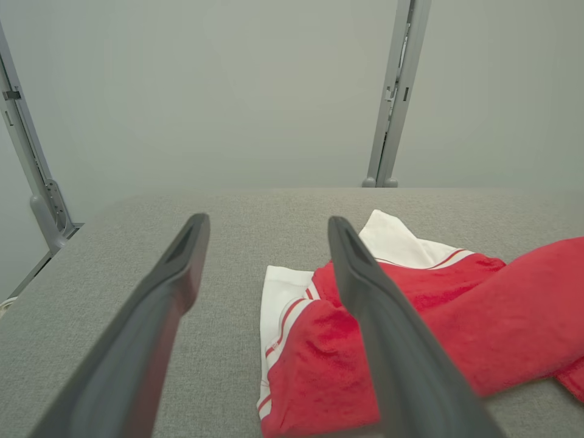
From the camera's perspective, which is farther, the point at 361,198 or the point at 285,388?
the point at 361,198

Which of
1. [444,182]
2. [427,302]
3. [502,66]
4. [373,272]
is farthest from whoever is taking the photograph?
[444,182]

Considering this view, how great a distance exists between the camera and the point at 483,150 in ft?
2.99

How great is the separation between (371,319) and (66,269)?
16.00 inches

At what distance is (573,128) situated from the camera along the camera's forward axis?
35.31 inches

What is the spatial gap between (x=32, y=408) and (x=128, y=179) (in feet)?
2.47

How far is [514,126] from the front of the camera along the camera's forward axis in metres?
0.88

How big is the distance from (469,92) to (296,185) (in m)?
0.52

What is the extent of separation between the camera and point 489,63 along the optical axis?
0.78m

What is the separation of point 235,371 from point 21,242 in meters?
0.75

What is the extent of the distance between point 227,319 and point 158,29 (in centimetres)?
71.8

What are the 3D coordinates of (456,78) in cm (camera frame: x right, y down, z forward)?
(42.5, -36.6, 79.6)

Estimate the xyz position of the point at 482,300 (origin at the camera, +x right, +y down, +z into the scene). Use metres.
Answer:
(0.153, 0.066, 0.256)

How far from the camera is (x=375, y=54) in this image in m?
0.75

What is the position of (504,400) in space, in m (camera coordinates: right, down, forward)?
(0.166, 0.142, 0.247)

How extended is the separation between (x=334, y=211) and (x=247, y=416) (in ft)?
1.00

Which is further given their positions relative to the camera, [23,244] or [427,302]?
[23,244]

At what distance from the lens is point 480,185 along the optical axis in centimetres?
95.6

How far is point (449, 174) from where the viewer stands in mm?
942

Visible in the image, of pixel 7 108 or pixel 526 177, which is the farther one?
pixel 526 177

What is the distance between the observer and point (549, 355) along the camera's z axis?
0.790 feet

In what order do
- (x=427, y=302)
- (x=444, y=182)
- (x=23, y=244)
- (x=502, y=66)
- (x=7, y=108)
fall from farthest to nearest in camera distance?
(x=444, y=182) > (x=502, y=66) > (x=23, y=244) > (x=7, y=108) > (x=427, y=302)

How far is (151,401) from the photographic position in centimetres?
6.1
